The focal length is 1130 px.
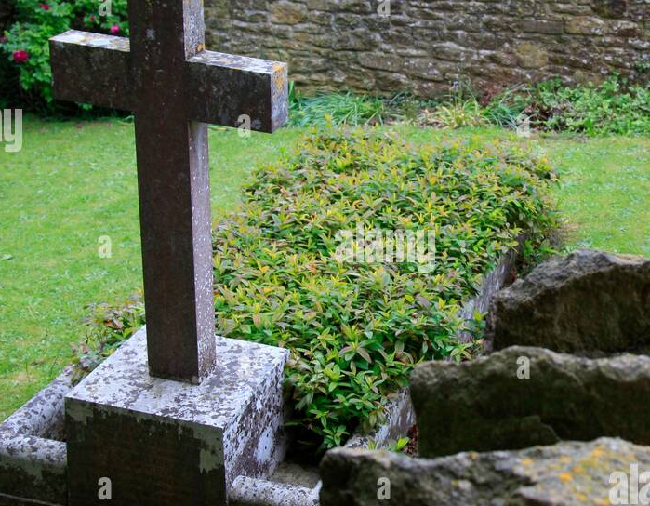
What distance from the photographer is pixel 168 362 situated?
4987 millimetres

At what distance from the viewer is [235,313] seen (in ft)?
18.8

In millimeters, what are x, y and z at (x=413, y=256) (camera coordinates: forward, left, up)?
(6364, -499, -19)

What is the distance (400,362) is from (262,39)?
675 cm

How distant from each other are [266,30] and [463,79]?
206 centimetres

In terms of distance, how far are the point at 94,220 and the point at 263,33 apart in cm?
374

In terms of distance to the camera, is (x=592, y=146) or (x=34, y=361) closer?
(x=34, y=361)

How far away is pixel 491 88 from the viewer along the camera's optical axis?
36.4 feet

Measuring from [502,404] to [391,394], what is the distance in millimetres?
2732

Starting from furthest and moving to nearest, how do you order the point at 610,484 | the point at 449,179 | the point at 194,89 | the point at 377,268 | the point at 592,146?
1. the point at 592,146
2. the point at 449,179
3. the point at 377,268
4. the point at 194,89
5. the point at 610,484

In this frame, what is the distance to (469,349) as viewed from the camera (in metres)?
5.76

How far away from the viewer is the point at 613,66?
10.8 metres

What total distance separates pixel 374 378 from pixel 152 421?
3.65 feet

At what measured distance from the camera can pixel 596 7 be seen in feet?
34.9

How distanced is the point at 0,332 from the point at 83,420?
2.18 m

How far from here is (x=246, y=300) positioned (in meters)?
5.81

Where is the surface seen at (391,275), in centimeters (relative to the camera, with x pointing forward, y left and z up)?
(613, -36, -12)

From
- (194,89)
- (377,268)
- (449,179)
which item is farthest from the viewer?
(449,179)

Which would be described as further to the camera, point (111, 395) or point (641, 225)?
point (641, 225)

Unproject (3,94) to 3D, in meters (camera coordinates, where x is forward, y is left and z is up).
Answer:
(11.31, 3.14, 1.55)

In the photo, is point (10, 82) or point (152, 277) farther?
point (10, 82)

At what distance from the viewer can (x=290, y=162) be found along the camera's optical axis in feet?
25.4

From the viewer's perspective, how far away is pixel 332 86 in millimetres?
11489
